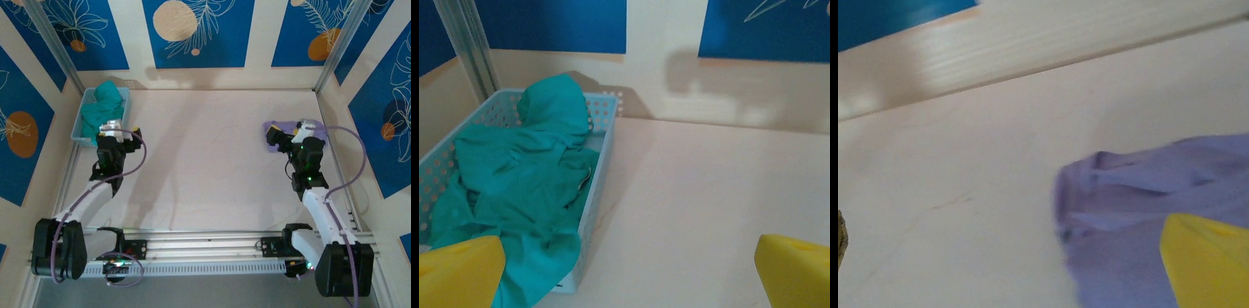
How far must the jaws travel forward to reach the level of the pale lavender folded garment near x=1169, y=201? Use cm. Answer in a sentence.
The approach-axis offset between the TCP and the pale lavender folded garment near x=1169, y=201 is 13.7 centimeters.
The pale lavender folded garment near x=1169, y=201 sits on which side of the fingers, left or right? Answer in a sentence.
Relative to my fingers, the pale lavender folded garment near x=1169, y=201 is on my right.
